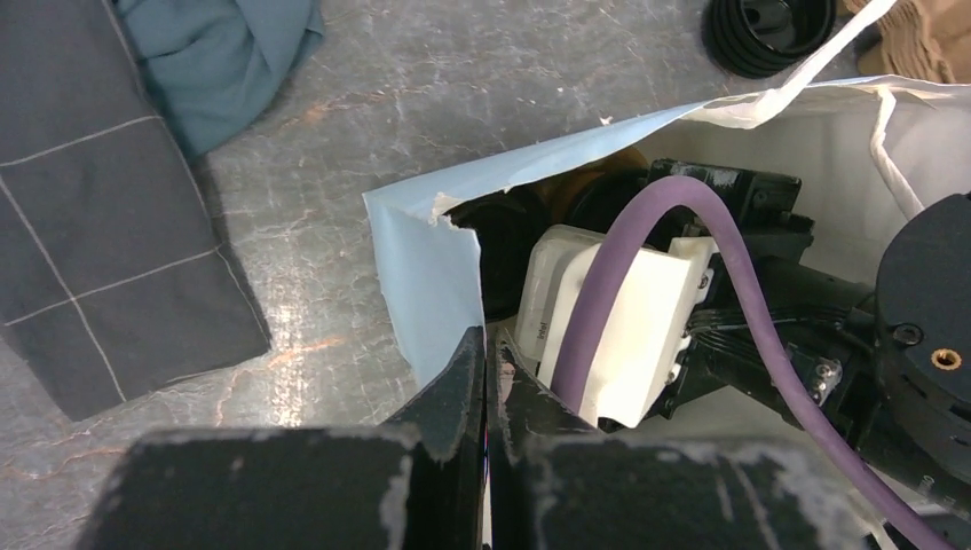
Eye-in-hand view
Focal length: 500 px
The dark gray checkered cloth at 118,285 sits 315 mm from the camera.
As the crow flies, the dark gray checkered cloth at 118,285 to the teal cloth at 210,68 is 153 mm.
